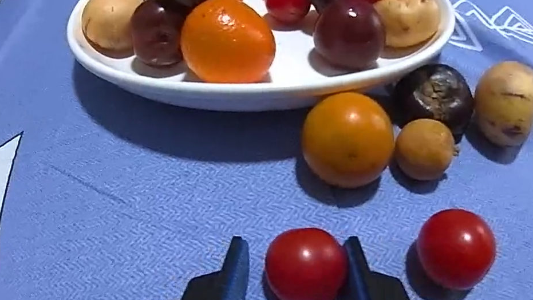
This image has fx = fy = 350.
If you nudge a selection box from the pale yellow fruit seen at column 508, row 103 to the red cherry tomato seen at column 306, row 267 on this image using arrow keys, do you press right or left?
A) right
B) left

B

Does the dark shrivelled fruit seen at column 434, row 97 come after or before the image centre in a left-to-right scan?
A) after
B) before

A

If this photo were printed and then turned round through a half circle, which side would the dark shrivelled fruit seen at column 434, row 97 be on, left or right?
A) right
B) left

B

An instruction says 'move ___ from the pale yellow fruit seen at column 508, row 103 to reach the red cherry tomato seen at column 306, row 267' in the camera's view. Which word would make it wrong, right or left?
A) right
B) left

A

